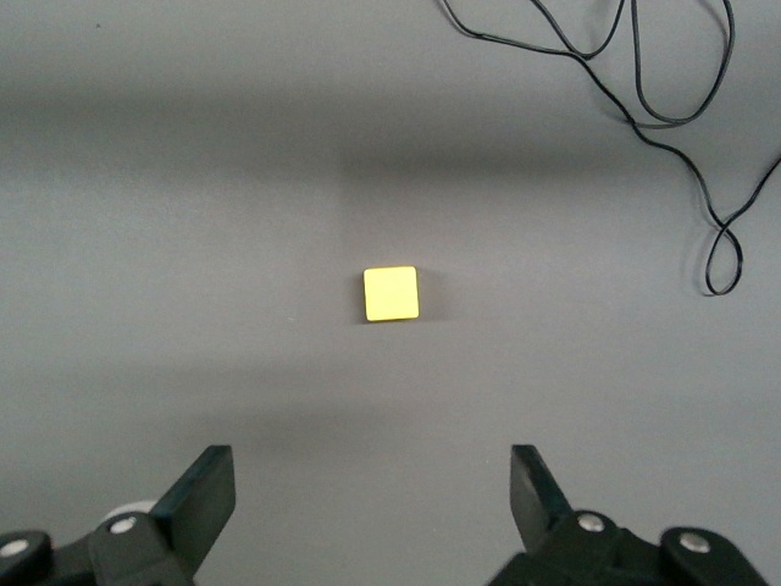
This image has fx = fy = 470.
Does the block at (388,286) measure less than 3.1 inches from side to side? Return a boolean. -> True
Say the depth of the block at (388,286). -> 18.1 inches
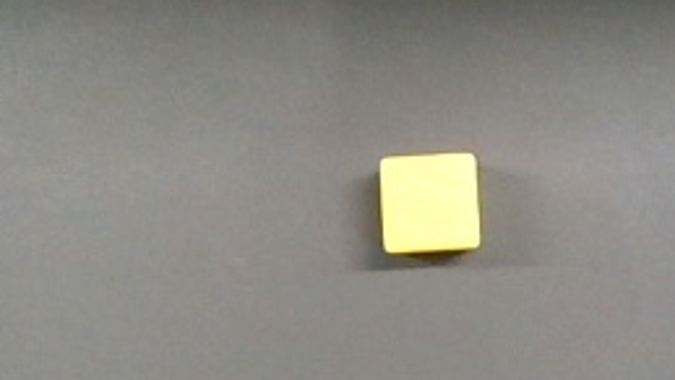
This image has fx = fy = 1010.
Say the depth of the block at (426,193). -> 20.9 inches
